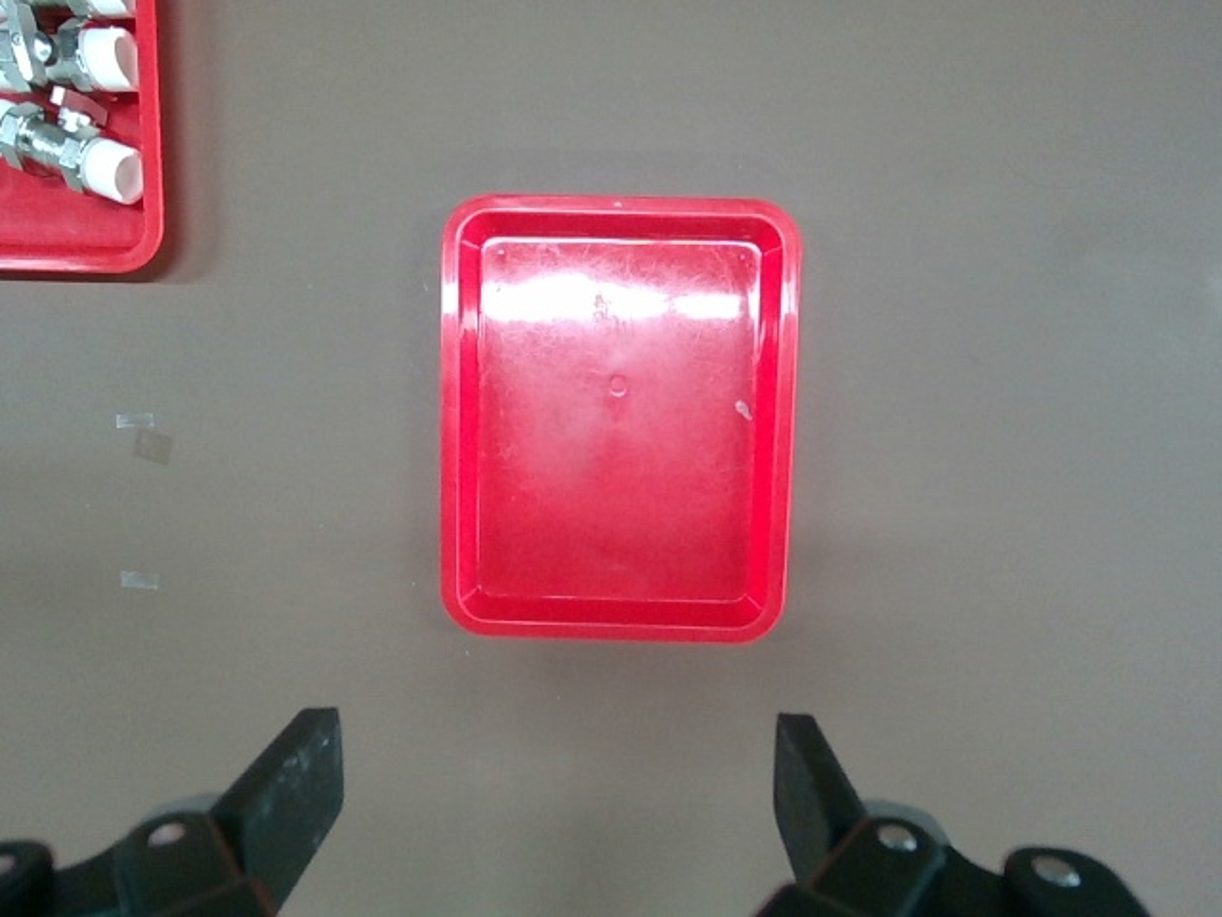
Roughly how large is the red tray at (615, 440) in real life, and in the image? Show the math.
True span ~ 32.9 cm
Opposite edges: (613, 638), (622, 199)
Span in the image = sqrt((622 - 613)**2 + (638 - 199)**2) = 439 px
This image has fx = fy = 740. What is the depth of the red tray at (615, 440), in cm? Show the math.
Depth = focal length * true span / span in the image = 740 * 32.9 / 439 = 55.5 cm
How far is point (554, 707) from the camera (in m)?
0.606
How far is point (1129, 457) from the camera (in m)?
0.576
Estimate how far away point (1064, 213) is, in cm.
56.0
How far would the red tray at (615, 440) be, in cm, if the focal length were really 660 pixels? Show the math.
Depth = focal length * true span / span in the image = 660 * 32.9 / 439 = 49.5 cm
